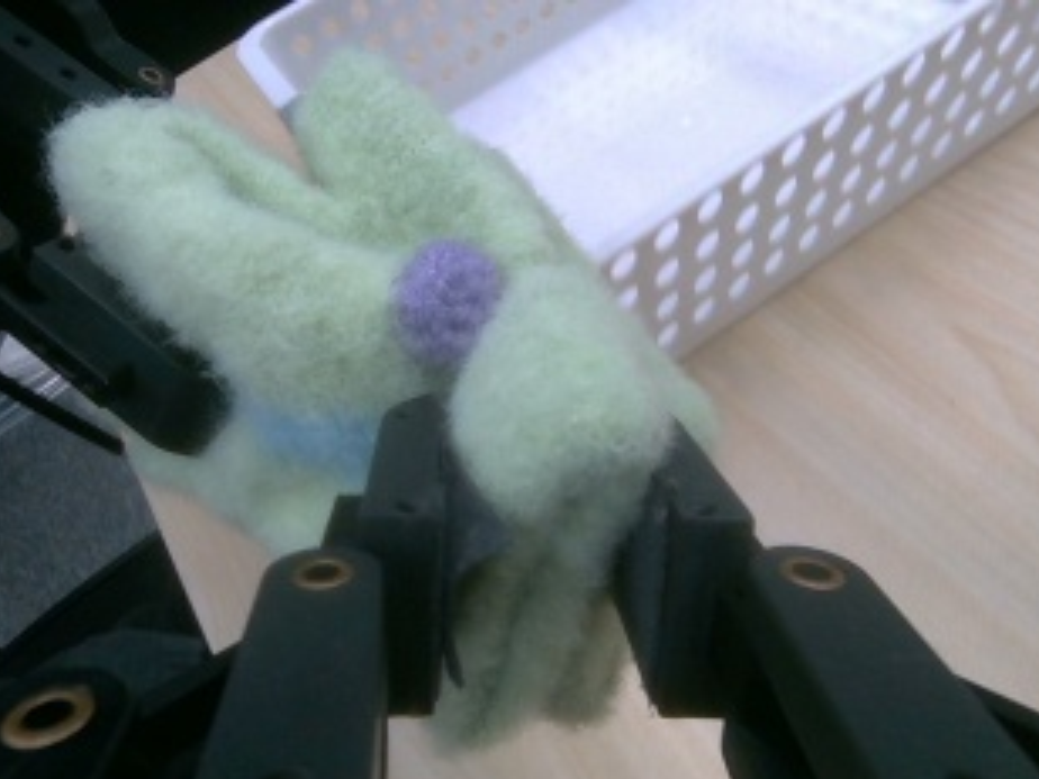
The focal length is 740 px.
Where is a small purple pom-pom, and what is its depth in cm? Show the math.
Position in the image: (446, 298)
Opposite edges: (412, 348), (473, 247)
Apparent span = sqrt((473 - 412)^2 + (348 - 247)^2) = 118 px
Physical span: about 1.5 cm
Distance = focal length * physical span / apparent span = 740 * 1.5 / 118 = 9.4 cm
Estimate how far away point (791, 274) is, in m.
0.25
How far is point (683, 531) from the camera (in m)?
0.07
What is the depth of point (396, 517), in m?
0.07
